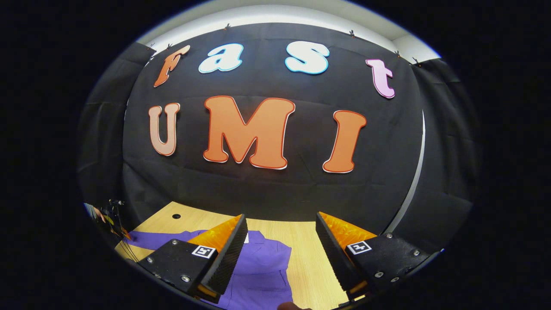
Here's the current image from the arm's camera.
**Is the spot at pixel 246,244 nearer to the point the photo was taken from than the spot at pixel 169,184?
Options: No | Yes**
Yes

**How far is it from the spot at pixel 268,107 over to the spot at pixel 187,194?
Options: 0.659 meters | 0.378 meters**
0.659 meters

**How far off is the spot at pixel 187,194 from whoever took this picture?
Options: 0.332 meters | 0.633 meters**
0.633 meters

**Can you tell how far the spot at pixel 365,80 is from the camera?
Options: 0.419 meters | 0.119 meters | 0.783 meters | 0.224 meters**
0.419 meters

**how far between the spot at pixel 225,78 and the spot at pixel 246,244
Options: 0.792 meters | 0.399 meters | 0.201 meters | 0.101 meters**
0.792 meters

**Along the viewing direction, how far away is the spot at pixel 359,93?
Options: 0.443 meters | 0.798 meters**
0.443 meters

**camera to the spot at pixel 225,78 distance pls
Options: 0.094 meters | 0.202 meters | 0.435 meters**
0.435 meters

